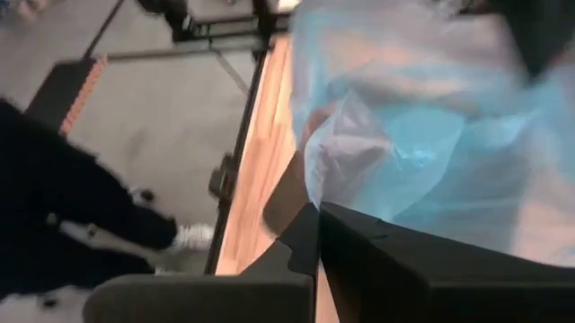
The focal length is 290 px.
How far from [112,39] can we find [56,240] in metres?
2.096

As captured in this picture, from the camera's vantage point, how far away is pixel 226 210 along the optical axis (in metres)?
0.536

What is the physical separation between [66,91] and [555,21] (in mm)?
2671

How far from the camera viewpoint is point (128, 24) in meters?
2.391

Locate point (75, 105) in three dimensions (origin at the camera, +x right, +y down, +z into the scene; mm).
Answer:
(-1501, -408, 2023)

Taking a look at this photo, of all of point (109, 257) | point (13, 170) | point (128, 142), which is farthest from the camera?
point (128, 142)

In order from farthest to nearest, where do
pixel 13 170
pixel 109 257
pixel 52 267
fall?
pixel 109 257 > pixel 52 267 > pixel 13 170

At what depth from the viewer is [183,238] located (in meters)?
1.283

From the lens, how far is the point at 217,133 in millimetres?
1655

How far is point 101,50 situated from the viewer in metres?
2.307

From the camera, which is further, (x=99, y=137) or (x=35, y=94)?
(x=35, y=94)

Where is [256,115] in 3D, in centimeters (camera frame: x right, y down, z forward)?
(-7.0, -10.4, 62.8)

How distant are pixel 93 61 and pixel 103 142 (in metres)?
0.827

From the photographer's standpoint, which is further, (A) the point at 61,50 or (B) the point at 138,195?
(A) the point at 61,50

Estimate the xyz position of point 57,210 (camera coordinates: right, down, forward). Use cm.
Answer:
(-67.3, 13.7, 83.9)

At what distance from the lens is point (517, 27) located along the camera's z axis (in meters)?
0.183

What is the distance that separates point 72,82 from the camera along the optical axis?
7.072 feet

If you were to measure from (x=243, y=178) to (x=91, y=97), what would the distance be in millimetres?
2069

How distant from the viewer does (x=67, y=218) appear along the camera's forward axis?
0.887 metres

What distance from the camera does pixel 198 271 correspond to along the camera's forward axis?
1.281 m

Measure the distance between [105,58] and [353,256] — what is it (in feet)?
8.971

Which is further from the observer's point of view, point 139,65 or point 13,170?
point 139,65

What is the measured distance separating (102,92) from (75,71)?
41.1 cm
